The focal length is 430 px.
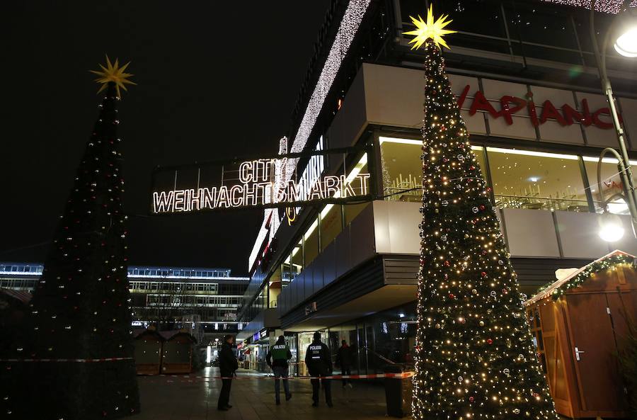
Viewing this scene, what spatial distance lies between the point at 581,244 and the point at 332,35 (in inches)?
447

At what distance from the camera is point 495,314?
5.37m

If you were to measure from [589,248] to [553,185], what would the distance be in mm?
2126

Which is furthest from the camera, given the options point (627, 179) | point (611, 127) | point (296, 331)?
point (296, 331)

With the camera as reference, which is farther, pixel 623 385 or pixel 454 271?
pixel 623 385

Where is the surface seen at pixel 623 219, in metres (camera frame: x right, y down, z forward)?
(8.63, 0.28, 12.09)

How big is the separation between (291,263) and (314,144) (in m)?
7.97

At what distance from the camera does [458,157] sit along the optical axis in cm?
609

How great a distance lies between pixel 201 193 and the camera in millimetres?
10102

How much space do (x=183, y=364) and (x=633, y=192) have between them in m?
27.2

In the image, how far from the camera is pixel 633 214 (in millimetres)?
5961

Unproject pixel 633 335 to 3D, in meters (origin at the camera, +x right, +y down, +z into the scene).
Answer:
(5.33, 2.12, 7.21)

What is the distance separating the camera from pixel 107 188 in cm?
923

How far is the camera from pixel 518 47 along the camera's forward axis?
14359 mm

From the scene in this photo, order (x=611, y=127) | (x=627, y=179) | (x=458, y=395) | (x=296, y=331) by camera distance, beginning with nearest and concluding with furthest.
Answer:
(x=458, y=395) → (x=627, y=179) → (x=611, y=127) → (x=296, y=331)

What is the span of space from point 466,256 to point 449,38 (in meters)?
10.6

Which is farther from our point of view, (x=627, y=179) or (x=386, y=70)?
(x=386, y=70)

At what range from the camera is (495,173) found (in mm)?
12469

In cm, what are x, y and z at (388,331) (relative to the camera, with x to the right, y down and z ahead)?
(244, 426, 1493)

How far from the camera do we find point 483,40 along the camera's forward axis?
14148 millimetres

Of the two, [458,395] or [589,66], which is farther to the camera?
[589,66]

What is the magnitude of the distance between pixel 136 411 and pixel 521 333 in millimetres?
7718

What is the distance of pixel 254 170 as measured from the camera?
33.3 feet
